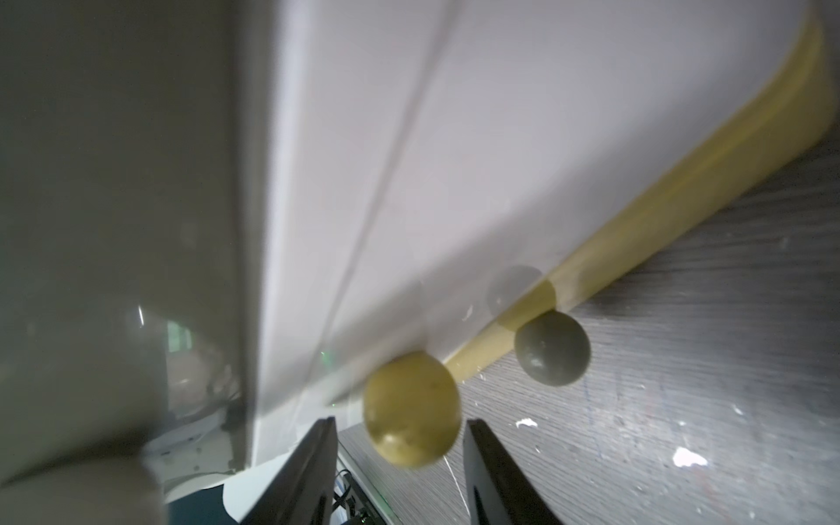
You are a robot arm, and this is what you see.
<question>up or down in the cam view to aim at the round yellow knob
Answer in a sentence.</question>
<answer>Pointing the TCP at the round yellow knob means moving it in the image up.</answer>
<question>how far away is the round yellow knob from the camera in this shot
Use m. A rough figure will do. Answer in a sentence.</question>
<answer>The camera depth at the round yellow knob is 0.09 m.</answer>
